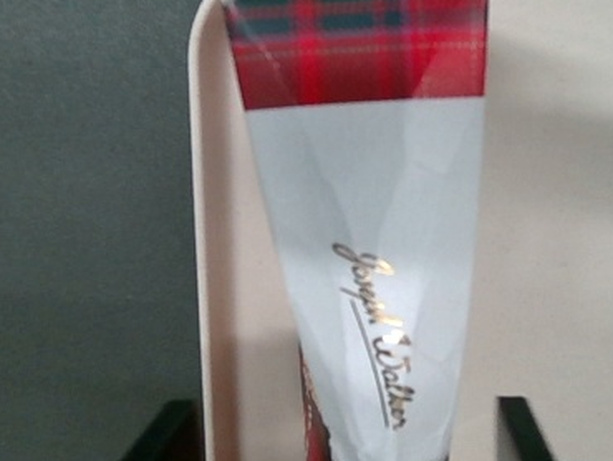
Can you tell if point column 176, row 417 is more than 30 cm away from the camera?
Answer:
no
Point column 176, row 417 from the box near column 366, row 219, distance?
Answer:
7.7 cm
What's the depth to the box near column 366, row 219?
Answer:
9.6 cm
What distance separates point column 598, row 52 from the camera?
Answer:
18.9 cm
Depth to point column 350, row 309, please.
Answer:
9.9 cm
Estimate the true distance between point column 473, row 231 and point column 350, row 309.
Answer:
2.2 cm
please estimate depth for point column 353, row 427
Answer:
10.4 cm
Point column 473, row 231 further away than point column 224, row 445?
Answer:
no
